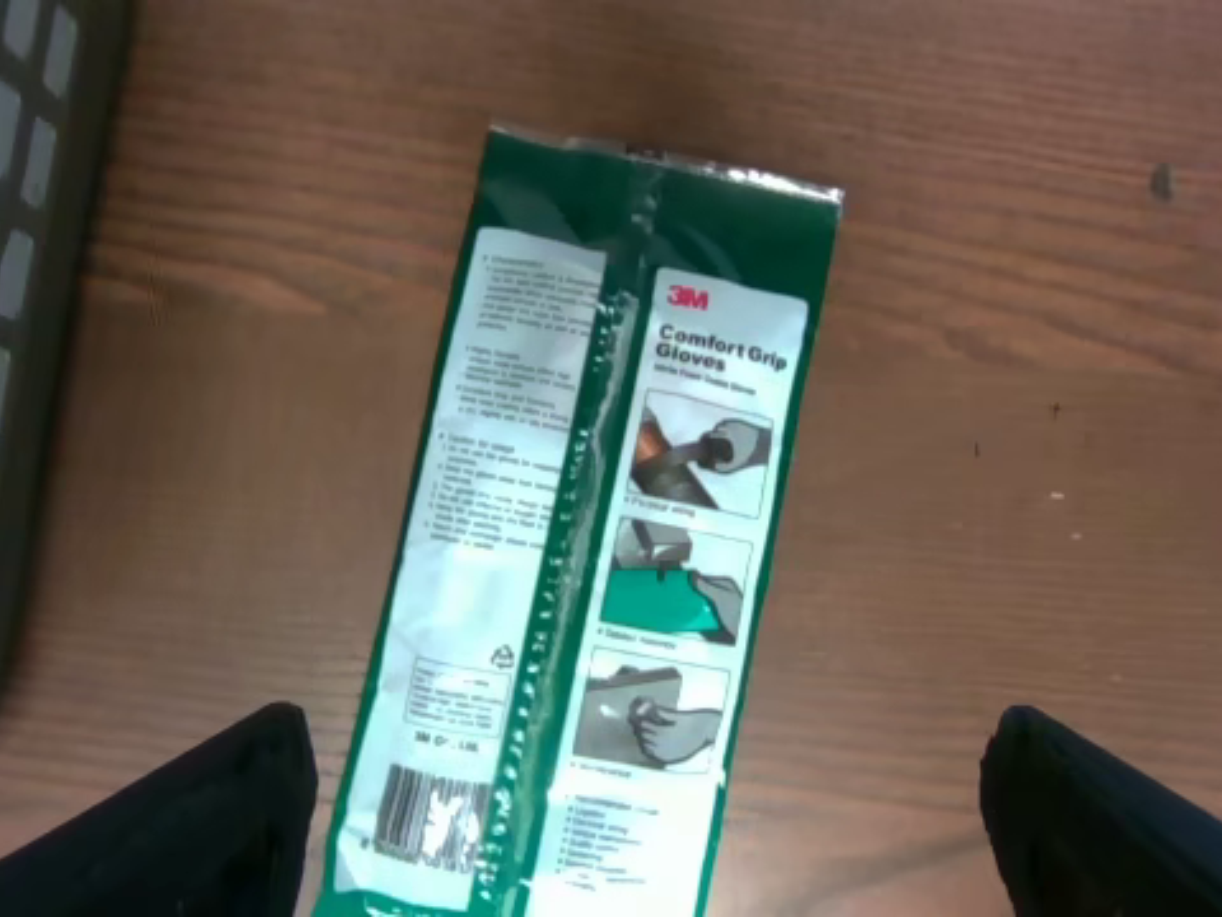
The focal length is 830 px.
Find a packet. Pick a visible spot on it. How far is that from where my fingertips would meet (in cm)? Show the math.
Where the fingertips would meet: at (635, 752), depth ≈ 9.5 cm
Packet: at (530, 801), depth ≈ 30.0 cm
Forward = object depth − fingertip depth = 30.0 − 9.5 = 20.5 cm
Right of the fingertips ≈ -4.0 cm
Down from the fingertips ≈ 9.1 cm
Straight-line distance = √(forward² + right² + down²) = √(20.5² + (-4.0)² + 9.1²) = 22.8 cm
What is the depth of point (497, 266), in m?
0.318
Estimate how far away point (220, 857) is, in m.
0.081
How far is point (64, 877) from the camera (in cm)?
6.2
